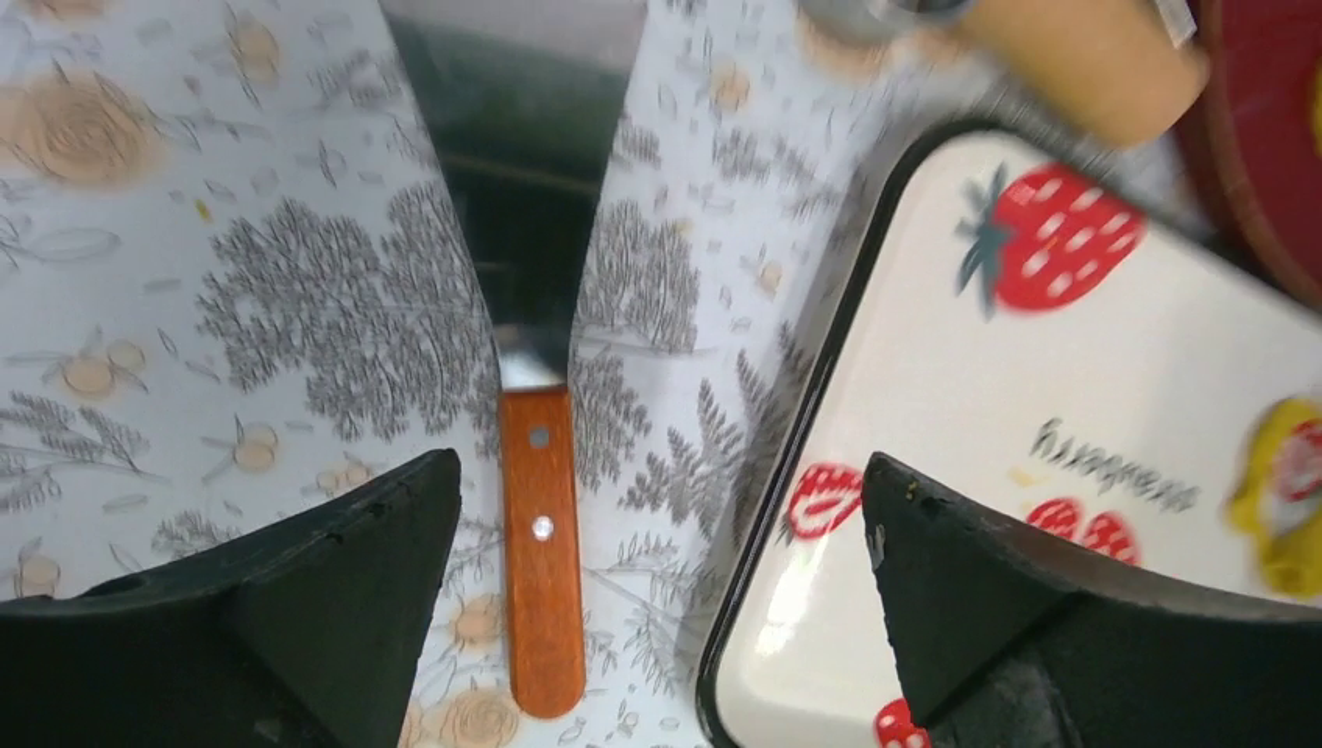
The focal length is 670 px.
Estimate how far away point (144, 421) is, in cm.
19.6
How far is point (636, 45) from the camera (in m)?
0.219
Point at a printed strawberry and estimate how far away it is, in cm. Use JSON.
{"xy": [1053, 234], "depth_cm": 27.4}
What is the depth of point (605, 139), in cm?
22.1
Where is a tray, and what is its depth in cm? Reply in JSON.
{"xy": [1095, 398], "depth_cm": 29.6}
